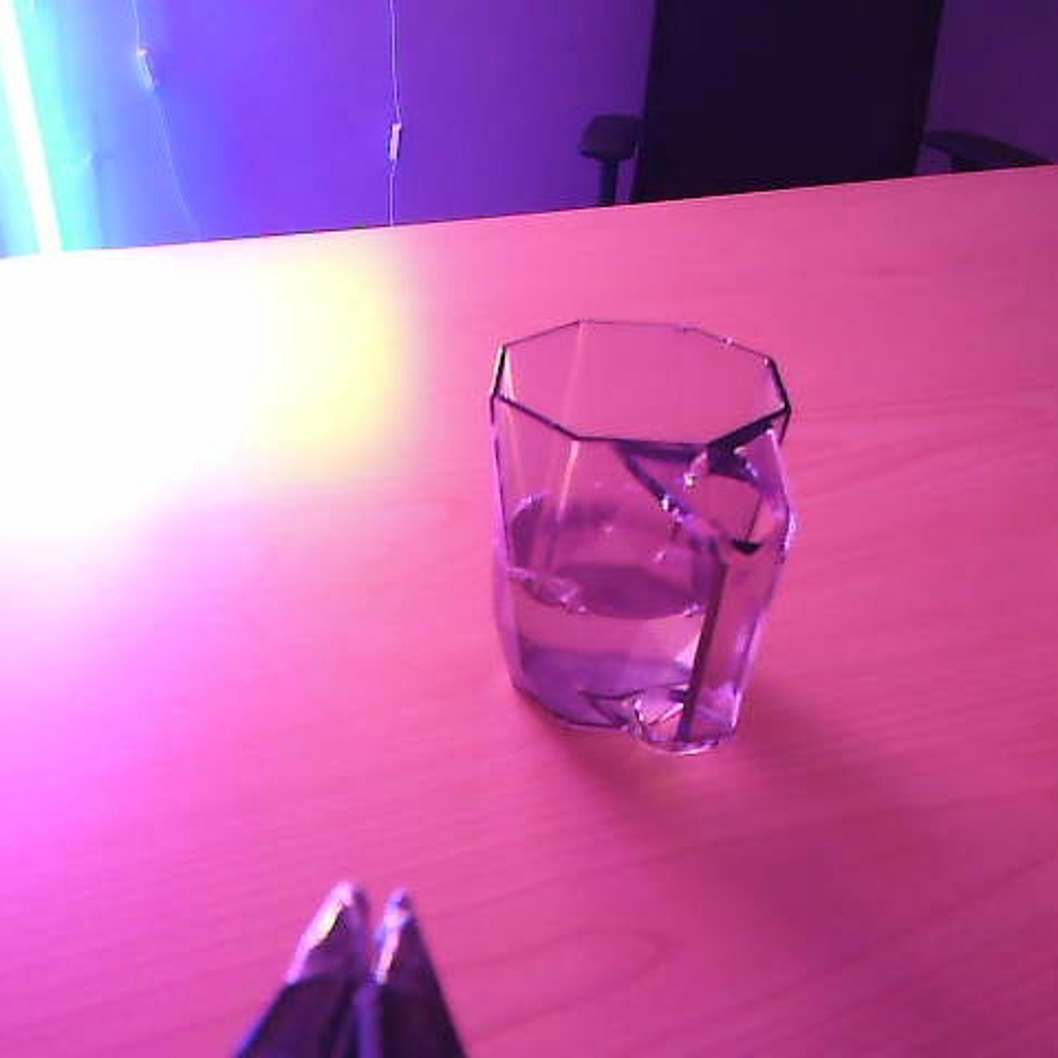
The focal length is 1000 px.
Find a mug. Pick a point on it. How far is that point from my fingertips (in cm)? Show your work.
Where the fingertips would meet: at (374, 932), depth ≈ 9.5 cm
Mug: at (642, 532), depth ≈ 24.2 cm
Ahead = object depth - fingertip depth = 24.2 - 9.5 = 14.7 cm
Right of the fingertips ≈ 5.0 cm
Down from the fingertips ≈ -3.8 cm
Straight-line distance = sqrt(ahead^2 + right^2 + down^2) = sqrt(14.7^2 + 5.0^2 + (-3.8)^2) = 16.0 cm
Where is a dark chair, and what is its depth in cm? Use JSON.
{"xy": [785, 100], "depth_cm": 164.6}
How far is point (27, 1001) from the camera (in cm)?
23.0
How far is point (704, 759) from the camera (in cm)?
29.5
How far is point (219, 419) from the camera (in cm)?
47.2
